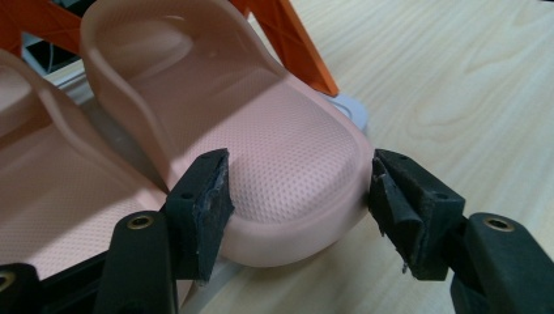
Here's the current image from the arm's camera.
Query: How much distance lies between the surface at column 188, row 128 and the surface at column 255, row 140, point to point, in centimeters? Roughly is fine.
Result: 4 cm.
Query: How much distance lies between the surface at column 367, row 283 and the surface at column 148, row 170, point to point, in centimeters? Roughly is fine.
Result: 14 cm.
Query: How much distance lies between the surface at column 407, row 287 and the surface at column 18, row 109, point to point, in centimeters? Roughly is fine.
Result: 26 cm.
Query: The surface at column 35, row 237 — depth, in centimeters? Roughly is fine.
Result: 11 cm.
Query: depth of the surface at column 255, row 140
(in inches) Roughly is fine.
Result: 5 in.
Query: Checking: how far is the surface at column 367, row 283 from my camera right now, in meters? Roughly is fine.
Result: 0.12 m.
